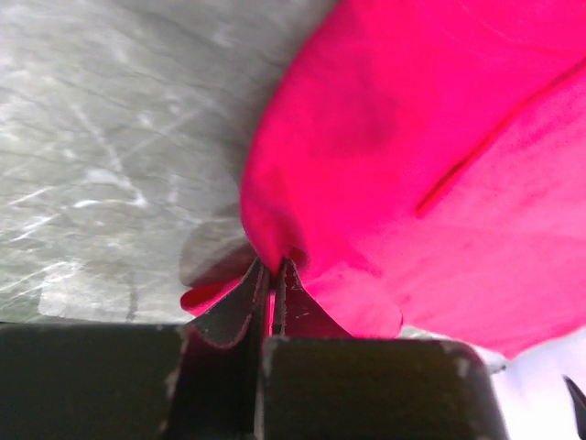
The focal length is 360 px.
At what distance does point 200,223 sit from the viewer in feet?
0.497

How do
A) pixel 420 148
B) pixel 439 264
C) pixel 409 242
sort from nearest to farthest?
pixel 420 148 < pixel 409 242 < pixel 439 264

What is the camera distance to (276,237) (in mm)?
150

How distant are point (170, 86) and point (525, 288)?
330 mm

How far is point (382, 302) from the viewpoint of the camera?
0.262 metres

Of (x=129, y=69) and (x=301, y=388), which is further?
(x=129, y=69)

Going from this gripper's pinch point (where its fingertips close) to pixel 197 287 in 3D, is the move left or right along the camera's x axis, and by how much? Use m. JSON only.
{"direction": "left", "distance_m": 0.046}

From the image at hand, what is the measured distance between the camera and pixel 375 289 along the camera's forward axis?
9.50 inches

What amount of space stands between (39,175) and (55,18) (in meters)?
0.053

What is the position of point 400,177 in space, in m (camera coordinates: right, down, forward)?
(0.045, -0.019, 0.149)

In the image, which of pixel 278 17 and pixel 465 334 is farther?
pixel 465 334

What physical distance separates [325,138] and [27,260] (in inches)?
5.17

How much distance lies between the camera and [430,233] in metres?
0.192

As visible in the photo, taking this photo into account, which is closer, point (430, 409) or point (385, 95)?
point (430, 409)

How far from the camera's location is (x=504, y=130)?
0.137m

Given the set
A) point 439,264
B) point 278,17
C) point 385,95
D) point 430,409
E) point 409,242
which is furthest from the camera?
point 439,264

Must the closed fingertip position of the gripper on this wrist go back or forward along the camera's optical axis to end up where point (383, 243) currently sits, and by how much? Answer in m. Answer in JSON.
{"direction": "forward", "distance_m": 0.043}

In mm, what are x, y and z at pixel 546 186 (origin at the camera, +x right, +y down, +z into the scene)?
(125, -18, 175)

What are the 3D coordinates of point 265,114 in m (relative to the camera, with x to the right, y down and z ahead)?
(-0.008, -0.034, 0.114)

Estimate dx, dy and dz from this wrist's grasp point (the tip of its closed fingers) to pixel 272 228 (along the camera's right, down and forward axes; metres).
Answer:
(-0.002, -0.015, 0.001)

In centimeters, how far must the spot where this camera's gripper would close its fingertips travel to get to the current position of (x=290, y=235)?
1.6

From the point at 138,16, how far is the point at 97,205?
7.2cm

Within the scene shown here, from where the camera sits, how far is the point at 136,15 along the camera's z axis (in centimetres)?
8.4

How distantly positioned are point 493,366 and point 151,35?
819mm

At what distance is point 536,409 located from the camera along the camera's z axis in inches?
28.25

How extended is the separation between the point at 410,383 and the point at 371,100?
10.1cm

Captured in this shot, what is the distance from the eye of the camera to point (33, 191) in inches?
4.69
